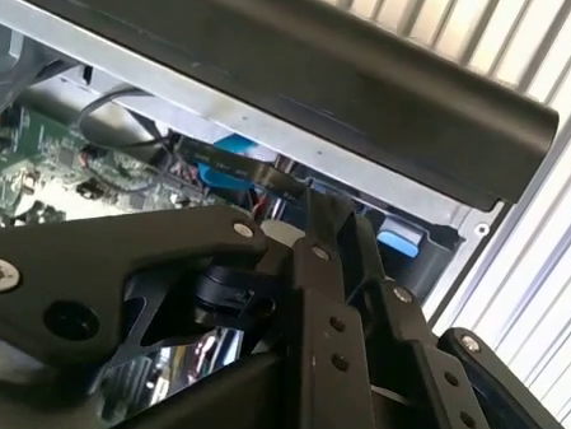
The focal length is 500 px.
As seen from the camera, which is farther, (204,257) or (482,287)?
(482,287)

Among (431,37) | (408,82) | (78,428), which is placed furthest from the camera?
(431,37)

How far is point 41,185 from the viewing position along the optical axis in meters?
0.38

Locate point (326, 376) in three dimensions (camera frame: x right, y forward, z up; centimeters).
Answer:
(0.6, 7.6, -2.5)

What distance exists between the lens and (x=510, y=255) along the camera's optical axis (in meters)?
0.35

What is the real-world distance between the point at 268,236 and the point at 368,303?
3.0 cm

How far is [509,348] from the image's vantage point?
1.228 ft

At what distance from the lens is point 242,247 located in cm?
10.7

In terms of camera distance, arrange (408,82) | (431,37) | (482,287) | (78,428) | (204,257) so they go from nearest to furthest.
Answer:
(78,428) → (204,257) → (408,82) → (431,37) → (482,287)

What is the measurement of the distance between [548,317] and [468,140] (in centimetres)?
26.1

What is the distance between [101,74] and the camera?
0.831 feet

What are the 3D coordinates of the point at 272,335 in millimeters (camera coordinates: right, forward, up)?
(-2, 98, -24)

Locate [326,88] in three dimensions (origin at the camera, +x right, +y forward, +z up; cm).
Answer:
(1.3, 16.4, 4.0)

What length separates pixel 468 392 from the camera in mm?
87

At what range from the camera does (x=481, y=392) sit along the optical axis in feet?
0.33

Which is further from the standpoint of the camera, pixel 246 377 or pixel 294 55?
pixel 294 55

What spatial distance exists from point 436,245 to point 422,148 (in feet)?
0.14

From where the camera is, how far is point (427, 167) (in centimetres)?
16.5

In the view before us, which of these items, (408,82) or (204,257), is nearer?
(204,257)

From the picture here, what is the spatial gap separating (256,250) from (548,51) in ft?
0.89

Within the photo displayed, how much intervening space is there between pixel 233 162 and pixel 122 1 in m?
0.06

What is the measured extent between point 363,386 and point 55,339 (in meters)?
0.04

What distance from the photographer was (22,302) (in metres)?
0.07
